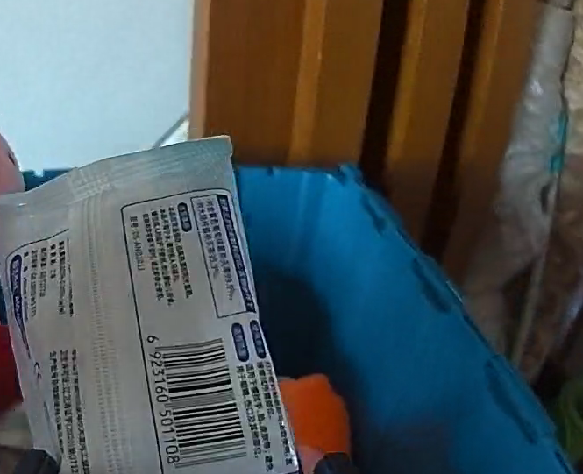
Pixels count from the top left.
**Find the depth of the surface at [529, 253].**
I'd say 85.6 centimeters.

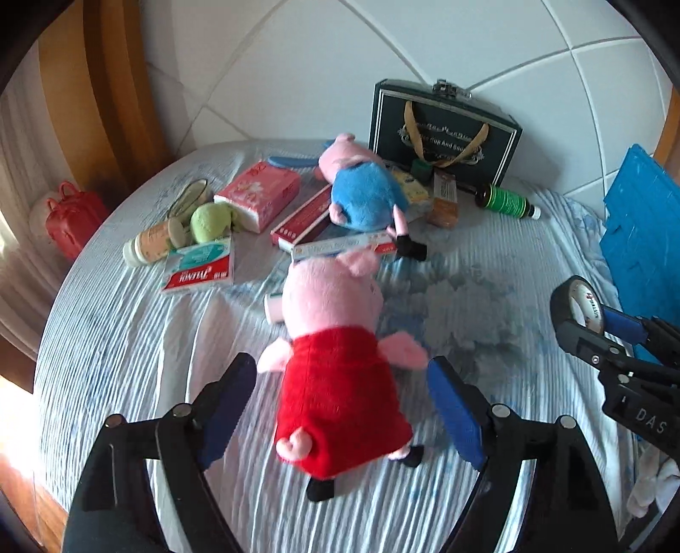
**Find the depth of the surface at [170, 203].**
I'd say 39.8 centimeters.

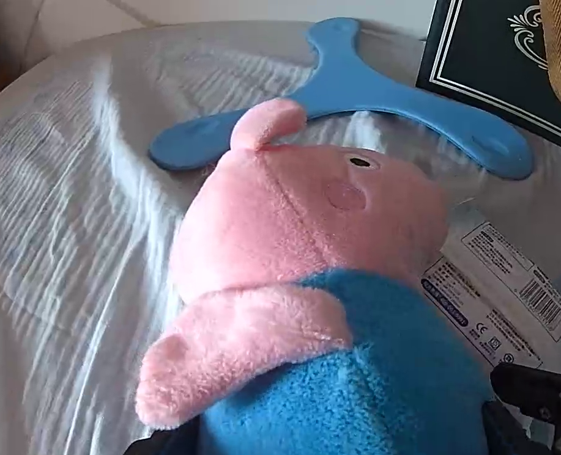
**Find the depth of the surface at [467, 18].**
I'd say 21.8 centimeters.

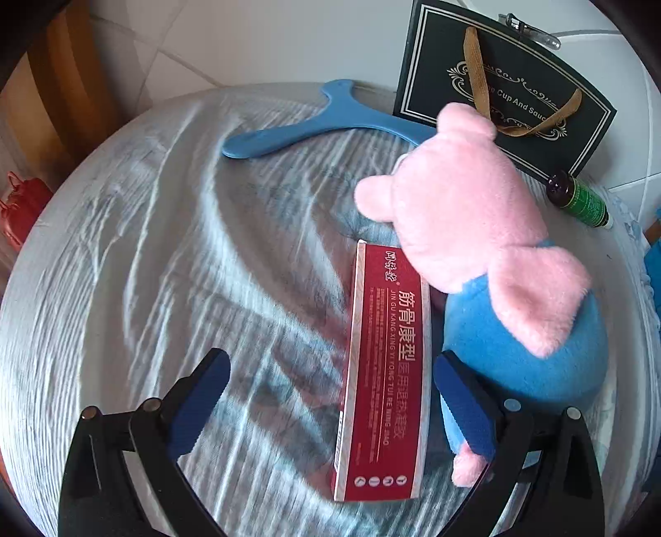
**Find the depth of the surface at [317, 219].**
I'd say 18.2 centimeters.

